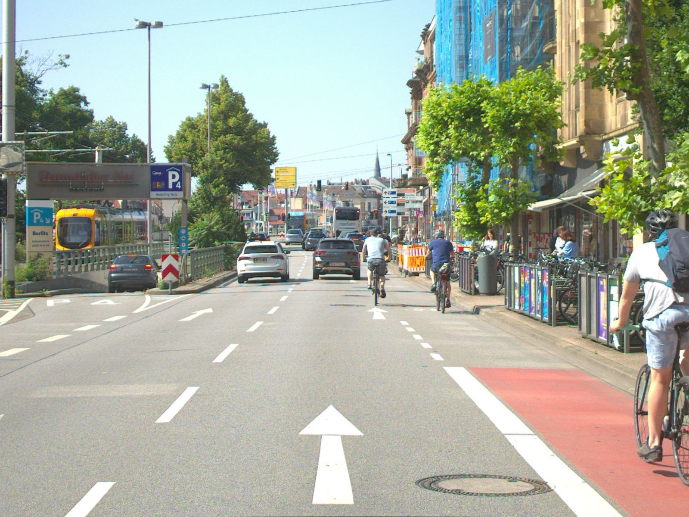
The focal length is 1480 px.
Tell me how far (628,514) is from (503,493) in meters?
0.98

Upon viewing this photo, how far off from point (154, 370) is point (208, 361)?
1.36 m

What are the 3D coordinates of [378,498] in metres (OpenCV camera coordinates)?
(0.21, 1.45, 8.99)

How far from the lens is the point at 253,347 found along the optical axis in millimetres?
21629

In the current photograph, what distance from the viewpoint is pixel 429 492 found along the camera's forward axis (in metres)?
9.25

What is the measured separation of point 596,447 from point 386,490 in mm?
2798

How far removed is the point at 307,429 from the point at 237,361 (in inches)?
275

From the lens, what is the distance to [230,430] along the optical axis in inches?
482

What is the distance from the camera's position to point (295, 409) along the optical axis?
44.9ft

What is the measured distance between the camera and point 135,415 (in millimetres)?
13426

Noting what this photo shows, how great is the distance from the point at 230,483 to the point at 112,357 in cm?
1118

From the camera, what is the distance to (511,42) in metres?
52.4

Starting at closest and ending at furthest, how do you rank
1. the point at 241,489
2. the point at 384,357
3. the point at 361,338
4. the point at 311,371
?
the point at 241,489 < the point at 311,371 < the point at 384,357 < the point at 361,338

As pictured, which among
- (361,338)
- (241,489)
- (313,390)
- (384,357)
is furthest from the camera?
(361,338)

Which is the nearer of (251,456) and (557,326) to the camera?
(251,456)

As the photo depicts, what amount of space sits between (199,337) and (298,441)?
42.5 ft

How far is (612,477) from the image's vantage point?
395 inches

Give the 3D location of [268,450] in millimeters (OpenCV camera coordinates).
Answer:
(-563, 1419, 11001)

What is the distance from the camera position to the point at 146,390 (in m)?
15.8

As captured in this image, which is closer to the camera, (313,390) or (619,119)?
(313,390)

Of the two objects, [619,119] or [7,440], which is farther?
[619,119]

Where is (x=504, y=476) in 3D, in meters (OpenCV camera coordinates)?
(1.07, 1.45, 9.90)

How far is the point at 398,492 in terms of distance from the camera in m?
9.27
